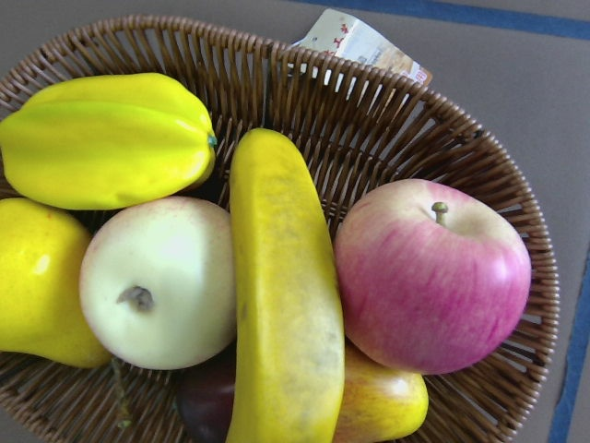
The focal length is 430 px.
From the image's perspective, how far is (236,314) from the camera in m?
0.182

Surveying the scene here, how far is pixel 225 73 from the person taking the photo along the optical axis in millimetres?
218

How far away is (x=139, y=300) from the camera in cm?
17.6

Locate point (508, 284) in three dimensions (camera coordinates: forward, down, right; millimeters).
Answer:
(155, 23, 77)

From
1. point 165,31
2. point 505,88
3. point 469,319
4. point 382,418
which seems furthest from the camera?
point 505,88

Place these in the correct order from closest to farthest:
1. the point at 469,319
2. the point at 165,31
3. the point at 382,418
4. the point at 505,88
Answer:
the point at 469,319 < the point at 382,418 < the point at 165,31 < the point at 505,88

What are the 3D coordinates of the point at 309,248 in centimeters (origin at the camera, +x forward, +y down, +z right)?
(16.7, 1.1, 0.5)

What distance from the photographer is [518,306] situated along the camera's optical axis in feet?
0.518

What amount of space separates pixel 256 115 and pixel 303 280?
4.32 inches

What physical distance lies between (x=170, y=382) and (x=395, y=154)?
18.1 centimetres

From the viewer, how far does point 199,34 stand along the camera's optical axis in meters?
0.206

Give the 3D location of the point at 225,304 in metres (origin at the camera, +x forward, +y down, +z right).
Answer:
(0.178, 0.035, -0.030)

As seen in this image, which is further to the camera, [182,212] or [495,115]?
[495,115]

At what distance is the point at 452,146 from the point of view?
206 mm

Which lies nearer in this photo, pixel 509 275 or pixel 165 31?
pixel 509 275

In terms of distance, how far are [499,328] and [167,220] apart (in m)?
0.139

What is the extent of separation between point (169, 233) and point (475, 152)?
14.4cm

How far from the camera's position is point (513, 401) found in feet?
0.655

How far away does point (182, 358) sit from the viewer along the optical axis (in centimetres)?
18.1

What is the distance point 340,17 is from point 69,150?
15.7 cm

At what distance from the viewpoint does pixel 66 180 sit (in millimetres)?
191
